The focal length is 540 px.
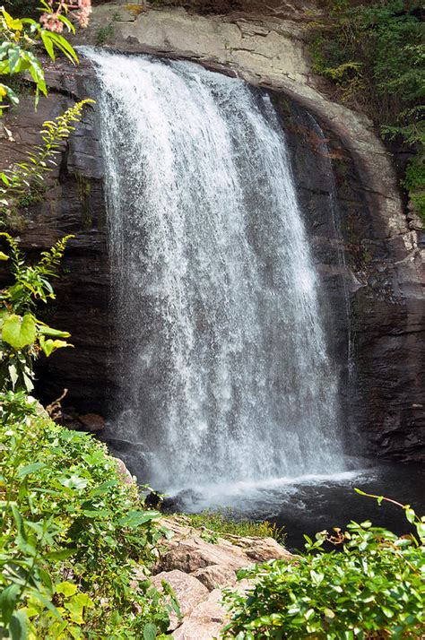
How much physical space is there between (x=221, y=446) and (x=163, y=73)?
26.3 ft

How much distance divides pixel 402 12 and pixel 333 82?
285 centimetres

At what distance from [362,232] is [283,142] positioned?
2.74m

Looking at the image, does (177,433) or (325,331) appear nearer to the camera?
(177,433)

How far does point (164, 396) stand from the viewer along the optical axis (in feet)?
31.4

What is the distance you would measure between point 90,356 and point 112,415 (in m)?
1.15

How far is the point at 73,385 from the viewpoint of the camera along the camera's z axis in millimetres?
9508

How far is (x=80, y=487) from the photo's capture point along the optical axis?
1.97 metres

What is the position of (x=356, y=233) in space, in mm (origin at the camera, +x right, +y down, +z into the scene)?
(3286, -1976, 12352)

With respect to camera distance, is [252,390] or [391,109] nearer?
[252,390]

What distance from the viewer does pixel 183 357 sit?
9.73 metres

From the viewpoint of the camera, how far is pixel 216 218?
1068 cm

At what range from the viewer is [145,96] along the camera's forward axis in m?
10.9

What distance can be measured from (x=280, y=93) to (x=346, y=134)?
2.01 meters

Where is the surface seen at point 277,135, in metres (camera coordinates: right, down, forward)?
(1.47, -4.17, 12.23)

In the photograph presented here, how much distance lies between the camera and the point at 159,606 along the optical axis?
2391mm

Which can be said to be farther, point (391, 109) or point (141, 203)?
point (391, 109)

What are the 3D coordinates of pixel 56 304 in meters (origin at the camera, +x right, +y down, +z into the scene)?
(-2.60, -0.26, 9.05)

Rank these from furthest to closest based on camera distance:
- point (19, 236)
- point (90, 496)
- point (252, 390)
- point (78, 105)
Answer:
point (252, 390) > point (19, 236) > point (78, 105) > point (90, 496)

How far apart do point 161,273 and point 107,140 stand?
259 centimetres

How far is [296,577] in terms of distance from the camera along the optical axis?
6.05ft

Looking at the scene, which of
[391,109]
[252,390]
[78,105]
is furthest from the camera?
[391,109]

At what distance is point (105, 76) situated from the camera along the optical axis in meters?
10.5
